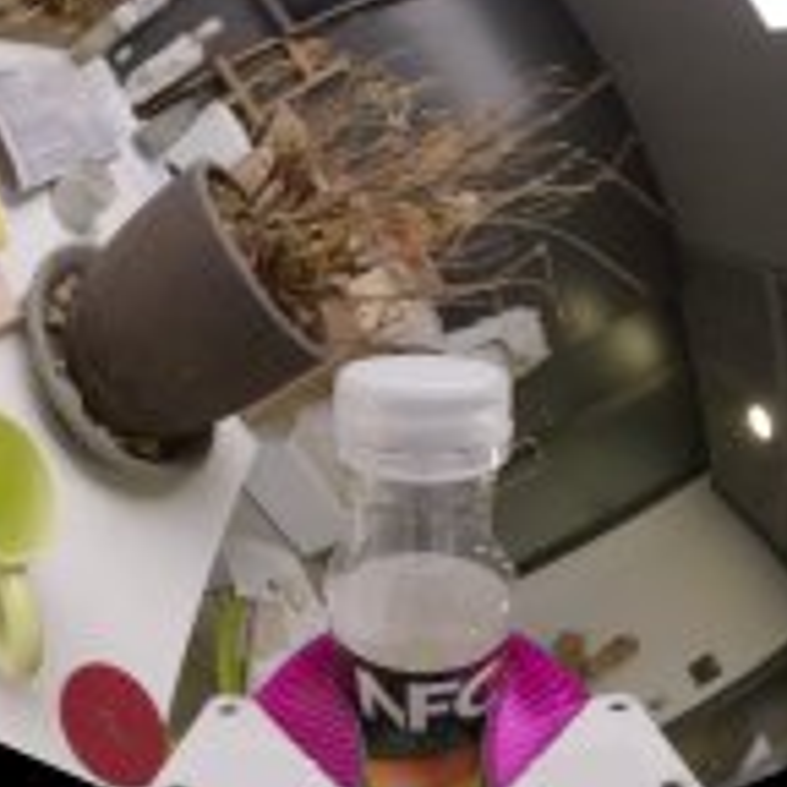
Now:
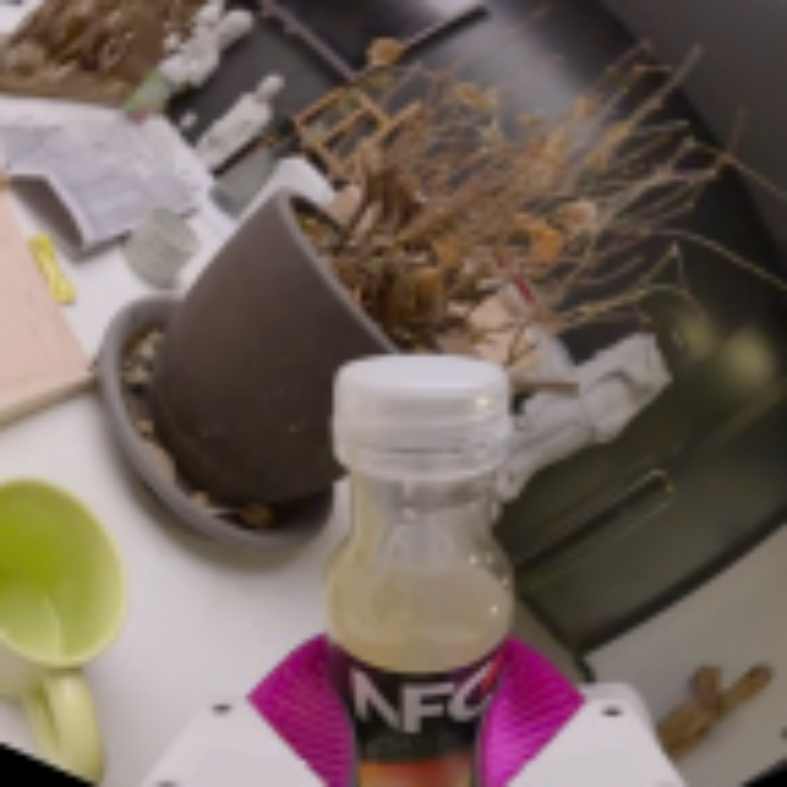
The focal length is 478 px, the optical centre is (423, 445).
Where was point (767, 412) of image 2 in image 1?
[646, 396]
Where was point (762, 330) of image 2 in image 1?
[651, 319]
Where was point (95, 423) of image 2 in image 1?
[19, 359]
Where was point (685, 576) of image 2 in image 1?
[551, 543]
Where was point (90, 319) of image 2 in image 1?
[18, 261]
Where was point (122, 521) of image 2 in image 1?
[38, 449]
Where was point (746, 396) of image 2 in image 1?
[626, 378]
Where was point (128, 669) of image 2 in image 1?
[43, 580]
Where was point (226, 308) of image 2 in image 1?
[141, 265]
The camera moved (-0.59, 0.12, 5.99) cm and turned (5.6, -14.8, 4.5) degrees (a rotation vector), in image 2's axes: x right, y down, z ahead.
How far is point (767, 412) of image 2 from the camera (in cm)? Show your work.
Match in image 1: (646, 396)
Lens distortion: too large to triangulate
Depth by eye ≈ 267.7 cm
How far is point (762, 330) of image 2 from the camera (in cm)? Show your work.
Match in image 1: (651, 319)
Lens distortion: too large to triangulate
Depth by eye ≈ 246.6 cm
